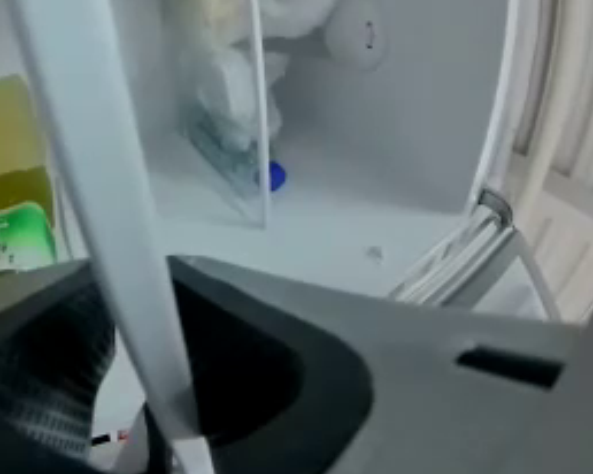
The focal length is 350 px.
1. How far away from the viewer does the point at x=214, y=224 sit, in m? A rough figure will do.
Maybe 0.48 m.
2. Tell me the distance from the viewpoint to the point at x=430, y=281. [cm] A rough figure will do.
I'd say 44 cm.
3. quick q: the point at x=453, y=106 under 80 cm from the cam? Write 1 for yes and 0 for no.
1
